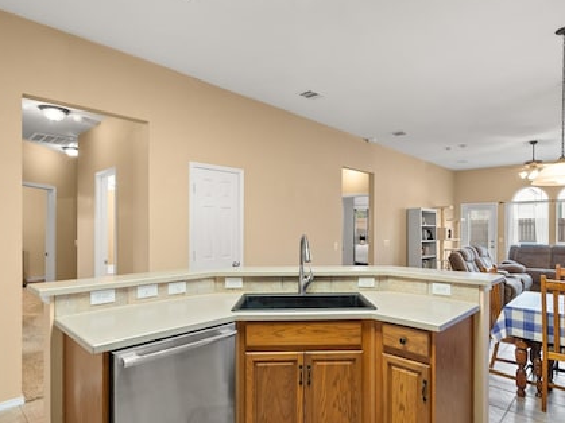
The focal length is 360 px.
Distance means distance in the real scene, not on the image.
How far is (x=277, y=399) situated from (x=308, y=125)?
4.09 meters

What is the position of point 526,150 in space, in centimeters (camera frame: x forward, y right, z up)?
(683, 475, 119)

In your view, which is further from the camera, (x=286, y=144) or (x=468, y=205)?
(x=468, y=205)

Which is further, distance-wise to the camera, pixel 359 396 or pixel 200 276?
pixel 200 276

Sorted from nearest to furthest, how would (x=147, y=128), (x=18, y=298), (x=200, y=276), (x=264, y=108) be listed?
1. (x=200, y=276)
2. (x=18, y=298)
3. (x=147, y=128)
4. (x=264, y=108)

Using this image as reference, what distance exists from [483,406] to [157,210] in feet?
10.3

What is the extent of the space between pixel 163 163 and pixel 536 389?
3895mm

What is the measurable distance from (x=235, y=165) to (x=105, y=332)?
292 centimetres

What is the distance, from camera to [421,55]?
131 inches

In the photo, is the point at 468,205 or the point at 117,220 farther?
the point at 468,205

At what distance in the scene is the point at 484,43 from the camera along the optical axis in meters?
3.04

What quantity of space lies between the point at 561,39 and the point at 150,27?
3.36m

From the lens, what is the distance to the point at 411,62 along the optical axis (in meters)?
3.48

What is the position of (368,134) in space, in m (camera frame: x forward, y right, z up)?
(6.04, 1.45, 1.28)

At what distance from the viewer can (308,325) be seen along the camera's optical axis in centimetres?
190

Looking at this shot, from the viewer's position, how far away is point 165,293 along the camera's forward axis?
232 cm

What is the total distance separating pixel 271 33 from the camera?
9.97 feet

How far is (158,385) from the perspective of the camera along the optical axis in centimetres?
161

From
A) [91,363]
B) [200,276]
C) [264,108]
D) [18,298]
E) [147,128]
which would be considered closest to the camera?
[91,363]

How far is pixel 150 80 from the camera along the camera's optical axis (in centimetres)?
367

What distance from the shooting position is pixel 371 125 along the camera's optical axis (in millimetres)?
5593

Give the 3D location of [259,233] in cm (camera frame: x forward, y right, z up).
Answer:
(456, -27, -28)

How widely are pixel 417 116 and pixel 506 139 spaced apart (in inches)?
89.0
